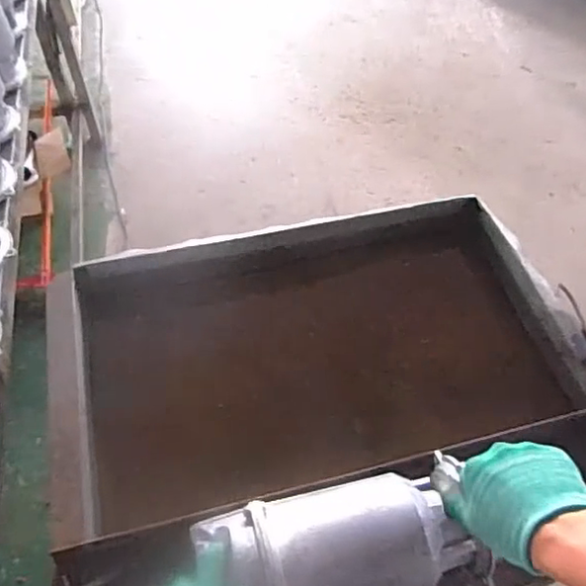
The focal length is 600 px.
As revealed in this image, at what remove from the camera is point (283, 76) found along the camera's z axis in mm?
2690

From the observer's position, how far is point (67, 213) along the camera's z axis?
1886 mm

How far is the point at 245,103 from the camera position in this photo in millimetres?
2622

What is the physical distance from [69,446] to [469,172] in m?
1.937

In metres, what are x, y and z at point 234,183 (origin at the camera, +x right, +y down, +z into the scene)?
(-0.231, -0.439, 2.344)

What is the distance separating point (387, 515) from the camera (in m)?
0.606

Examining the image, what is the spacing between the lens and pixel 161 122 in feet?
8.339

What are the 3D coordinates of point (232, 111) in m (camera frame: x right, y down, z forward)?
(-0.268, -0.811, 2.618)

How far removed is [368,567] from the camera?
602 mm

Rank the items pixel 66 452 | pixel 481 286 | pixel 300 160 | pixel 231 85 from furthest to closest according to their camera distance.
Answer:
1. pixel 231 85
2. pixel 300 160
3. pixel 481 286
4. pixel 66 452

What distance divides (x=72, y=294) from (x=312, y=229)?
1.373 feet

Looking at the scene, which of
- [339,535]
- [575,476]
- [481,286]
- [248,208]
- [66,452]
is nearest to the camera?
[575,476]

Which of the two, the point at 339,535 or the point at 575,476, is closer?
the point at 575,476

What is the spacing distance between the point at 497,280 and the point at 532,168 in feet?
4.668

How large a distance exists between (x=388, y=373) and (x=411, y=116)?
1733 mm

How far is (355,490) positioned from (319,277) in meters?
0.482

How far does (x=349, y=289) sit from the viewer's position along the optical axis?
106.3 cm

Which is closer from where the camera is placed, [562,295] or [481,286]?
[562,295]

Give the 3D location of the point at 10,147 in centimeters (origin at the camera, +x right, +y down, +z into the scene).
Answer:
(-51.6, -26.7, 107.7)

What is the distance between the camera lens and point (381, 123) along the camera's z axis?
2399 millimetres

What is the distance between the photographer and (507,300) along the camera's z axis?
3.281ft

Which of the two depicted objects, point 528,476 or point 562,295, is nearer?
point 528,476

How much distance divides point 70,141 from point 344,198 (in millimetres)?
1012
